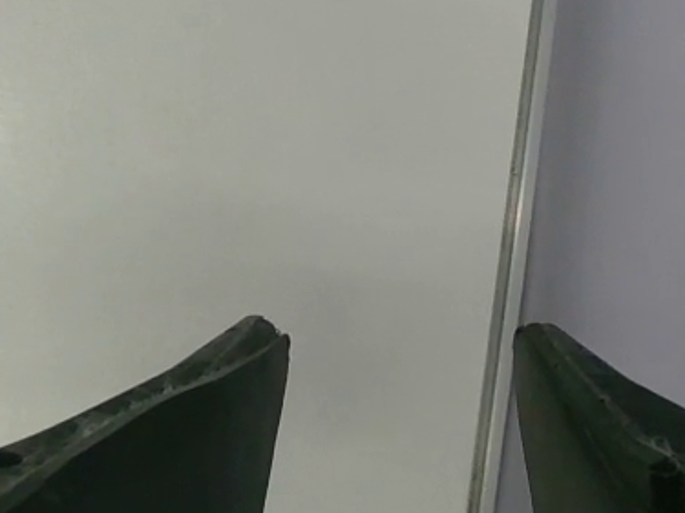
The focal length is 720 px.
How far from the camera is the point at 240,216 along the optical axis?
0.343 metres

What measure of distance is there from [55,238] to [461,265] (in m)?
0.201

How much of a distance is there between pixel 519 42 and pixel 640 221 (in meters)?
0.119

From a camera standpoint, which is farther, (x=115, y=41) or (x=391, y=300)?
(x=391, y=300)

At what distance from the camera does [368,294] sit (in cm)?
37.1

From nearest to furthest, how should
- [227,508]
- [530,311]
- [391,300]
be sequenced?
[227,508]
[391,300]
[530,311]

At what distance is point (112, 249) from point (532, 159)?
23.3cm

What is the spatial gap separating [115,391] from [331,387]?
10.3 centimetres

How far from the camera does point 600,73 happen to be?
40.8 cm

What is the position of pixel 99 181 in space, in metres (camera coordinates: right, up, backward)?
(-0.104, 0.033, -0.320)

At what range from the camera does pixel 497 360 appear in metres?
0.413

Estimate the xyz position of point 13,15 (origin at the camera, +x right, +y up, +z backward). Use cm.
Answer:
(-13.3, 9.8, -30.2)

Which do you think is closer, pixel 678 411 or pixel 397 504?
pixel 678 411

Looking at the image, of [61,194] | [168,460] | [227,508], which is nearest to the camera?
[168,460]

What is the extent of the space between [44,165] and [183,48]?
3.08 inches

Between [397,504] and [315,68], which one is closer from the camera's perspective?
[315,68]

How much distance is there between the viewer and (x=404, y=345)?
1.251ft

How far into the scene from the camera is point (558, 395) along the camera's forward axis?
10.2 cm

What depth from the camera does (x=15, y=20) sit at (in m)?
0.302

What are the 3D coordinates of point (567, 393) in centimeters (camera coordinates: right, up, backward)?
(3.1, -1.9, -9.7)

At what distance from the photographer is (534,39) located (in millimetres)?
398

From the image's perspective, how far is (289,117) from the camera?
347 millimetres

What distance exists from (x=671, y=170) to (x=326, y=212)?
0.579 ft
